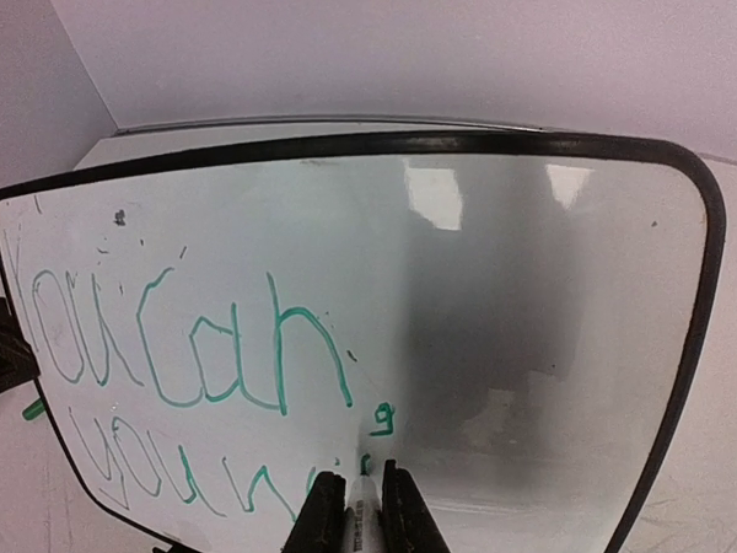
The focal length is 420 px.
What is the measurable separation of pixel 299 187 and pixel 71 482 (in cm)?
31.6

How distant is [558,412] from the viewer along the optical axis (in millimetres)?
106

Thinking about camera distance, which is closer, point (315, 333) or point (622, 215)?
point (622, 215)

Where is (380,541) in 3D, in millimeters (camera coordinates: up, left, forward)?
(-47, -2, 65)

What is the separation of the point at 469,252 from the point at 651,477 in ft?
0.318

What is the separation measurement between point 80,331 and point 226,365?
83 millimetres

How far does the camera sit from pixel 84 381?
0.554 ft

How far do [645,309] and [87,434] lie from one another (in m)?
0.255

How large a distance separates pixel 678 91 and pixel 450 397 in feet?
1.471

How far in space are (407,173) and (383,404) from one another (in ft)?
0.219

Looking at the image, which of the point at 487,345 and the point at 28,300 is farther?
the point at 28,300

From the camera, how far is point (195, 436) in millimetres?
153

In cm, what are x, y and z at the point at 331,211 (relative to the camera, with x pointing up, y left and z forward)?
(1.6, 1.0, 10.7)

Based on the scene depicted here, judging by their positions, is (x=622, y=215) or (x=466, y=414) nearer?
(x=622, y=215)

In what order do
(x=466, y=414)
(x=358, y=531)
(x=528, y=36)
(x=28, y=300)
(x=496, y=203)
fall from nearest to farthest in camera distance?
(x=358, y=531), (x=496, y=203), (x=466, y=414), (x=28, y=300), (x=528, y=36)

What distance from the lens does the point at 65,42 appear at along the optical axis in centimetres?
49.1

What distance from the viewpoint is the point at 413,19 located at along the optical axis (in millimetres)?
388

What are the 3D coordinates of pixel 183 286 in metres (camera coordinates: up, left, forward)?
(-0.003, 0.060, 0.129)

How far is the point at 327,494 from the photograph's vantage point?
3.16 inches

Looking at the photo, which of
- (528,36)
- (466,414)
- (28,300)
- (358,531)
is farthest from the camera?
(528,36)

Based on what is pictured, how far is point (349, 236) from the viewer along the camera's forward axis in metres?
0.108

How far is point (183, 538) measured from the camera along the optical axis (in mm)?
192

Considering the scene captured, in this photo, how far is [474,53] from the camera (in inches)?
15.76
